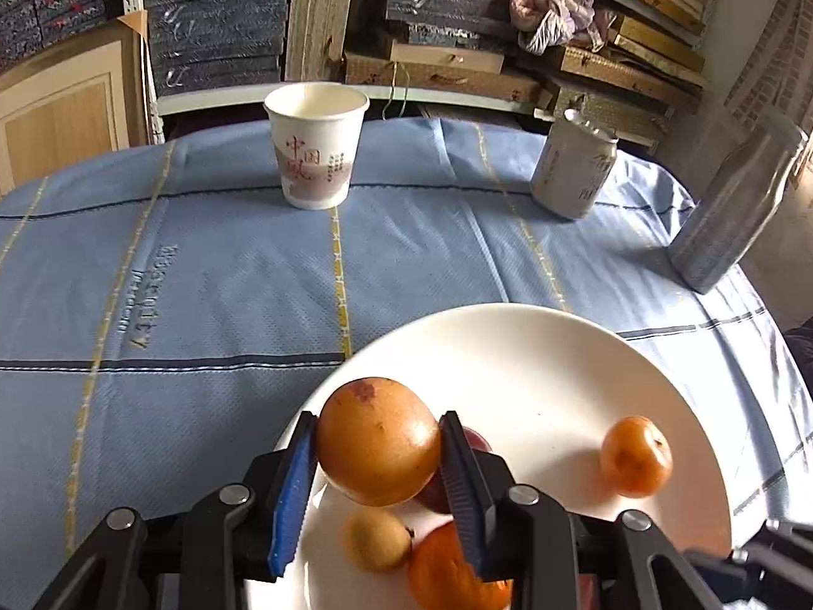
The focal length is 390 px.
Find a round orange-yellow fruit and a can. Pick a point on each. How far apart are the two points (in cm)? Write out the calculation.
Round orange-yellow fruit: at (377, 436), depth: about 10.2 cm
Can: at (579, 150), depth: about 26.4 cm
Difference across the image: about 24.4 cm
Depth difference = 26.4 - 10.2 = 16.2 cm
Straight-line distance = sqrt(difference across the image^2 + depth difference^2) = sqrt(24.4^2 + 16.2^2) = 29.3 cm
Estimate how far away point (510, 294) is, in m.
0.253
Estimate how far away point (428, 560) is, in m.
0.120
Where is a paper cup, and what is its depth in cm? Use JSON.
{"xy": [300, 103], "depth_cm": 25.0}
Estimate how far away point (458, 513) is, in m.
0.089
